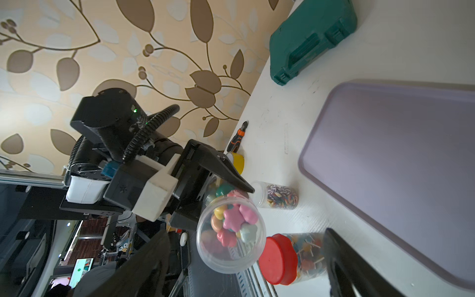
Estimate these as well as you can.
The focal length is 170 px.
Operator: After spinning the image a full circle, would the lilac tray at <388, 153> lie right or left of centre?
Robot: Right
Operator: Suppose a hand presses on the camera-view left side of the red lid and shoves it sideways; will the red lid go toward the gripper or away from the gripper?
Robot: Away from the gripper
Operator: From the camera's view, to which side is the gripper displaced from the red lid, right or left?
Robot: Left
